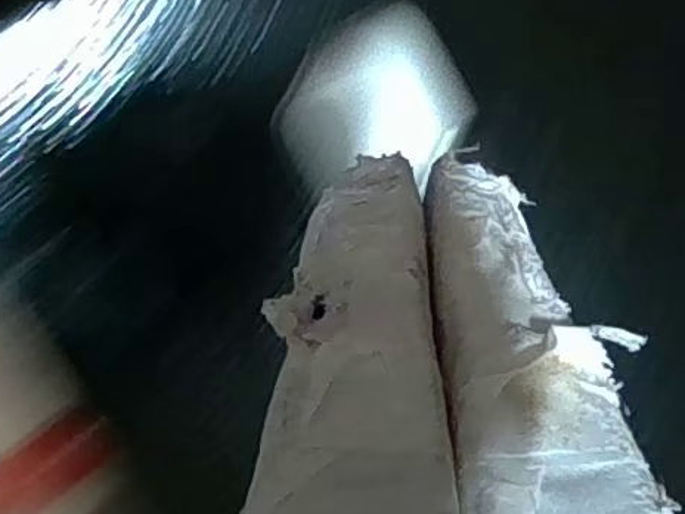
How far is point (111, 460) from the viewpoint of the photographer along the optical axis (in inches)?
12.92

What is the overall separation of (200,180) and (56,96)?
0.05 metres

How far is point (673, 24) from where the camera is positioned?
363mm

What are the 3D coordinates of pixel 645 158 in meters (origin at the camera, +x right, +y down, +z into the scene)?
(0.118, -0.038, 0.369)

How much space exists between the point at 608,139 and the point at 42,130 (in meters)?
0.21

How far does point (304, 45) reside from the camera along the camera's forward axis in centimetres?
32.0

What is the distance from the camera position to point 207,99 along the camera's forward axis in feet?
1.03

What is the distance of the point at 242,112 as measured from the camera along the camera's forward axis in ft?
1.04

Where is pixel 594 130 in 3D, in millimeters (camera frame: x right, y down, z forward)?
(96, -48, 361)

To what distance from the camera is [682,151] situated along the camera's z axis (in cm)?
37.3

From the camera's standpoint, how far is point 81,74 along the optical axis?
299 mm

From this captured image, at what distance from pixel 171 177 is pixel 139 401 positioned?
0.08m

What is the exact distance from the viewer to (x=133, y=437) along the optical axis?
329 millimetres

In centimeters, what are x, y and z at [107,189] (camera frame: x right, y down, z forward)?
(-7.7, -2.2, 30.9)

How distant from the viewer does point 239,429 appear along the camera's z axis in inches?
13.35

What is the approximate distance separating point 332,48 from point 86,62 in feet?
0.27
